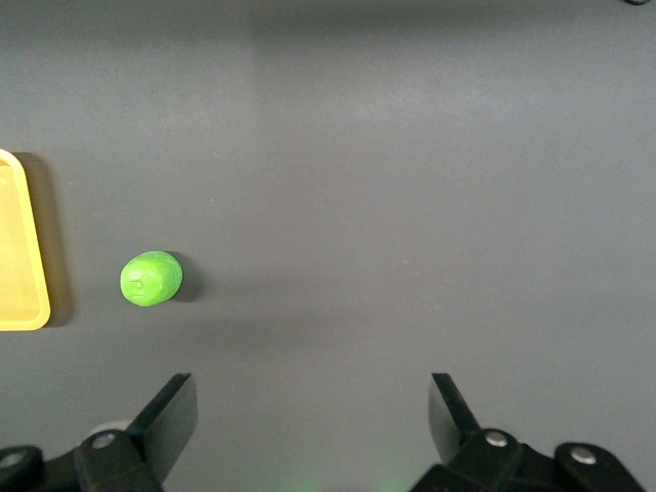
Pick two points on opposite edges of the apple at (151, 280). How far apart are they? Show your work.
Real size: about 7.0 cm
Edge pixels: (139, 255), (162, 301)
Apparent size = sqrt((162 - 139)^2 + (301 - 255)^2) = 51 px
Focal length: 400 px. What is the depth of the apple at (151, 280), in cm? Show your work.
Distance from the camera = focal length * real size / apparent size = 400 * 7.0 / 51 = 54.9 cm
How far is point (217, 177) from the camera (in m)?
0.563
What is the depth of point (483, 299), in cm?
59.0
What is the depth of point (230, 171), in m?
0.561
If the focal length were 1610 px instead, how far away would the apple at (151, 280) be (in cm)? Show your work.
Distance from the camera = focal length * real size / apparent size = 1610 * 7.0 / 51 = 221.0 cm
